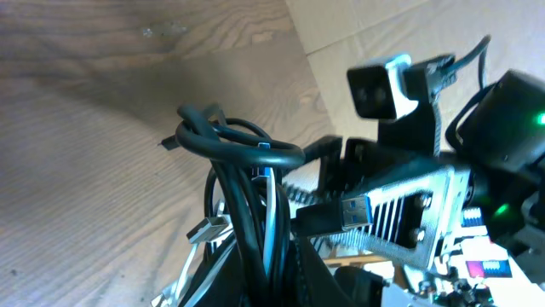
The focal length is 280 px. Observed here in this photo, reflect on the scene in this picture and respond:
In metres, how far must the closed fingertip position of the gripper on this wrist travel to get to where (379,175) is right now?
0.088

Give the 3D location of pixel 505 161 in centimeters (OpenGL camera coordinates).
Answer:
(16.2, -0.5, -19.1)

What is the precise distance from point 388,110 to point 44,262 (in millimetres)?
296

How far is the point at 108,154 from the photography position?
0.939 ft

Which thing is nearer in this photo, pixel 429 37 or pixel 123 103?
pixel 123 103

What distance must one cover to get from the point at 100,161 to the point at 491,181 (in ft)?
1.140

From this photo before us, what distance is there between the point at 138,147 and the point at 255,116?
0.853ft

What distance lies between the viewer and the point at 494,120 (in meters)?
0.190

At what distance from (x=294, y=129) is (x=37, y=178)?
0.503m

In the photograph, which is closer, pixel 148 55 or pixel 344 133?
pixel 148 55

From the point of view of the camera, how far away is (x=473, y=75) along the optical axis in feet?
2.274

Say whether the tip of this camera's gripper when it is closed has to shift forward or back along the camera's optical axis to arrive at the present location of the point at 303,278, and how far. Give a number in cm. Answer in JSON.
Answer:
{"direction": "back", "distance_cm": 2.9}

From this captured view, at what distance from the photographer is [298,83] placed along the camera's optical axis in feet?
2.443

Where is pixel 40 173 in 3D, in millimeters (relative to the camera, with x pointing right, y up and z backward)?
(-201, -17, -235)

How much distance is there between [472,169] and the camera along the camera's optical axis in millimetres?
202

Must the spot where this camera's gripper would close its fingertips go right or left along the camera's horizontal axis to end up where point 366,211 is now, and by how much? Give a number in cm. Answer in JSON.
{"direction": "right", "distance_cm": 4.8}

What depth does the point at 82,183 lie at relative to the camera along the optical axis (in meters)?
0.260

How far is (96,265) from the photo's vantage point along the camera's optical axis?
256 mm

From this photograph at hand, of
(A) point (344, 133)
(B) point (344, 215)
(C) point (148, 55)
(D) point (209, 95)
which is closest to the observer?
(B) point (344, 215)

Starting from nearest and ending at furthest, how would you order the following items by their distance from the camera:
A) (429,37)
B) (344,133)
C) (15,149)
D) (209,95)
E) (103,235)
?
1. (15,149)
2. (103,235)
3. (209,95)
4. (429,37)
5. (344,133)

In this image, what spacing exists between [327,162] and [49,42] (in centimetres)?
28.4

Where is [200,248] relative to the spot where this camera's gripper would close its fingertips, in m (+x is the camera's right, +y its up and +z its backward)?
(-0.095, -0.088, -0.262)

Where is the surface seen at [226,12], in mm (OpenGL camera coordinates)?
(-92, 270, -524)

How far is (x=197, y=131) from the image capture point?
0.284 ft

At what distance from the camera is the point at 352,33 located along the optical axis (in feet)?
2.496

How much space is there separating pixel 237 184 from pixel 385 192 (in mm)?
97
